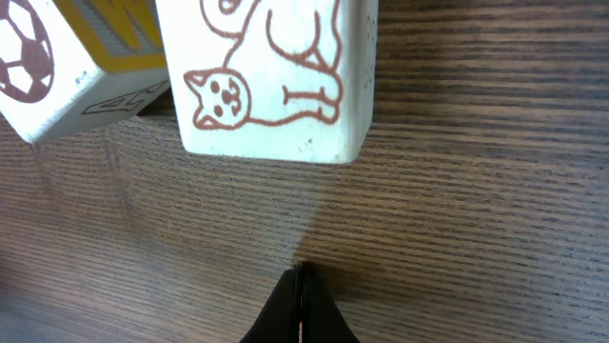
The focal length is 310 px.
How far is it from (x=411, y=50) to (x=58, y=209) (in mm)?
138

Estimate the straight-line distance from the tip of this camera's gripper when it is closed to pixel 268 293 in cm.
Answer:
1.7

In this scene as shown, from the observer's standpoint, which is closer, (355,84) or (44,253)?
(355,84)

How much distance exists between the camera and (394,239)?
84 millimetres

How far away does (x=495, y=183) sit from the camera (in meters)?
0.071

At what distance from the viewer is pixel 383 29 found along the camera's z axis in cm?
6.6

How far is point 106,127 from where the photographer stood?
0.098 metres

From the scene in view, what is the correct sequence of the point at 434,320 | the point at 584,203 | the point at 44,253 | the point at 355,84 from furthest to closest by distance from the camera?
the point at 44,253 > the point at 434,320 > the point at 584,203 > the point at 355,84

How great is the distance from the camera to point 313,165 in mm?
82

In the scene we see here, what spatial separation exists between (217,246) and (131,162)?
0.039 m

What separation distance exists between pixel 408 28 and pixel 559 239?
0.060 m

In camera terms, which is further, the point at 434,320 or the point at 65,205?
the point at 65,205

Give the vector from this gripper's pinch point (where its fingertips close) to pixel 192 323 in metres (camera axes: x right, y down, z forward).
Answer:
(-0.044, 0.027, 0.029)

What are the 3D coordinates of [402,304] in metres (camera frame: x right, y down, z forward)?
(0.030, 0.040, 0.091)

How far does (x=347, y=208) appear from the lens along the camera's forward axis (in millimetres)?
84

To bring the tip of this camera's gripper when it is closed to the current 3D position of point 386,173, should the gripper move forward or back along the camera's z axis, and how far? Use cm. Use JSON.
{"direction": "back", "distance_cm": 1.7}

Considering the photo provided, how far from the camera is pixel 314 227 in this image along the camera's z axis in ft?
0.294

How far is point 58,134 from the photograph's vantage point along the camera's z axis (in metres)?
0.068

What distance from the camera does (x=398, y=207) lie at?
80 millimetres

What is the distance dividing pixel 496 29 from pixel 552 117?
22mm

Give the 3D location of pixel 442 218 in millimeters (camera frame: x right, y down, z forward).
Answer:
(36, 12, 78)

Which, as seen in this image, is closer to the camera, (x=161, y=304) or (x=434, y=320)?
(x=434, y=320)

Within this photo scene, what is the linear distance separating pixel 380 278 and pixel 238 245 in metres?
0.045

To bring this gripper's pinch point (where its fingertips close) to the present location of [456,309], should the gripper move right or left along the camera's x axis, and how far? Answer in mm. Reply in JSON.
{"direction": "right", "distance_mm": 44}

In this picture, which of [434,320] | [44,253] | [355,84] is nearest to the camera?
[355,84]

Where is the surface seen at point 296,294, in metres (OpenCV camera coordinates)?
(-0.001, 0.031, 0.078)
